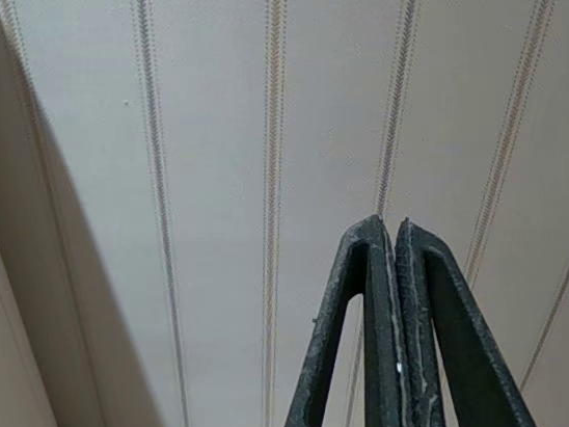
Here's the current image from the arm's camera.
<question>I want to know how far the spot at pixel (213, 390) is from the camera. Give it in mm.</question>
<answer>968 millimeters.</answer>
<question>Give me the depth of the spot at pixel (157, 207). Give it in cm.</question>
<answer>77 centimeters.</answer>
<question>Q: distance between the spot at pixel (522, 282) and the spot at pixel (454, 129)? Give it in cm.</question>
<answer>22 centimeters.</answer>
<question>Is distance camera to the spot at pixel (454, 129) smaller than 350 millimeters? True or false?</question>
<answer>False.</answer>
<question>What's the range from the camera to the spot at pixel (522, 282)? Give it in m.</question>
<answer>0.76 meters.</answer>
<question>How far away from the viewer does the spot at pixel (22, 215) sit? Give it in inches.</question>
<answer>32 inches.</answer>
